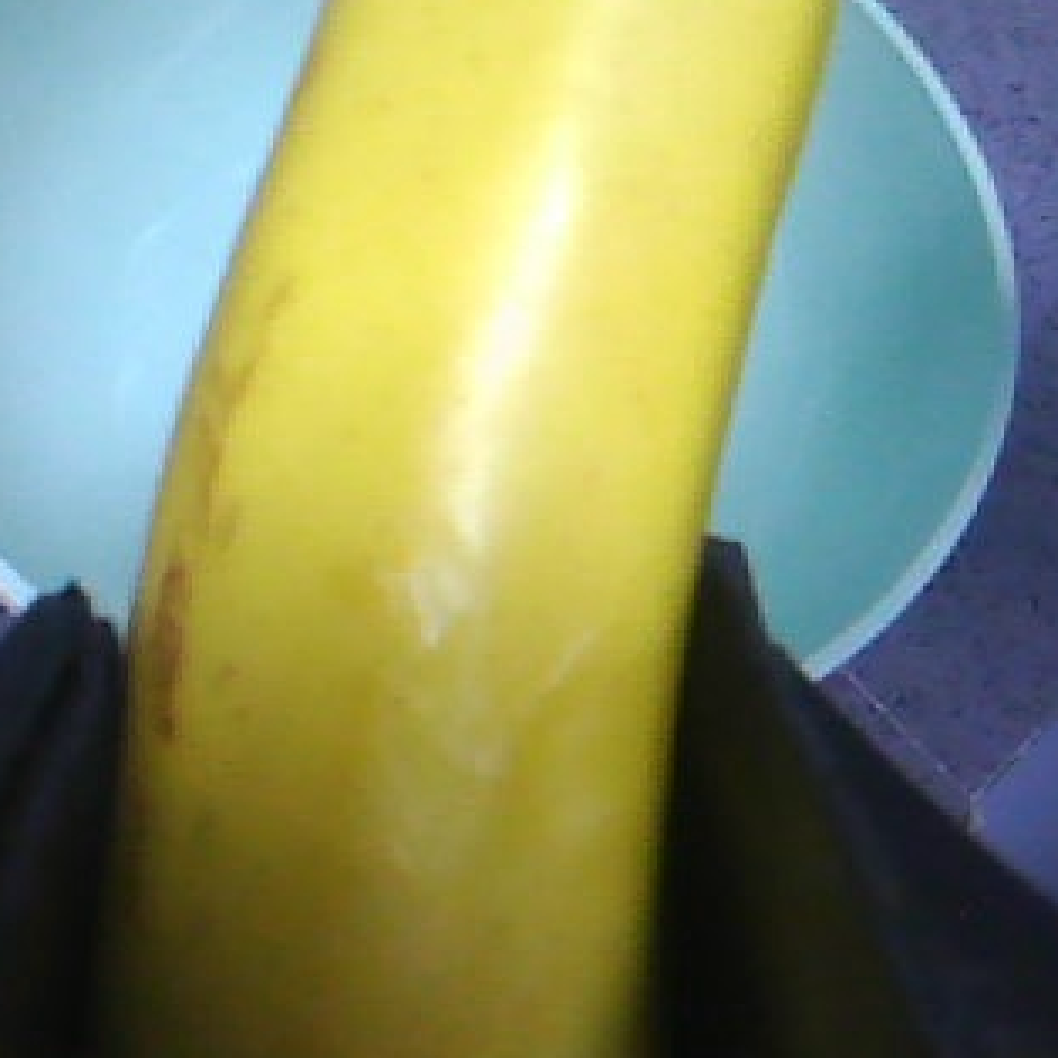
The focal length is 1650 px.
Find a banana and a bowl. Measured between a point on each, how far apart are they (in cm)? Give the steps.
Banana: at (446, 453), depth ≈ 10.3 cm
Bowl: at (72, 85), depth ≈ 33.2 cm
Offset across the image ≈ 9.4 cm
Depth offset = 33.2 − 10.3 = 22.9 cm
Total distance = √(offset across the image² + depth offset²) = √(9.4² + 22.9²) = 24.8 cm
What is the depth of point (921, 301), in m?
0.302
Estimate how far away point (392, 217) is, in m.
0.108
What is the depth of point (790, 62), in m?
0.117
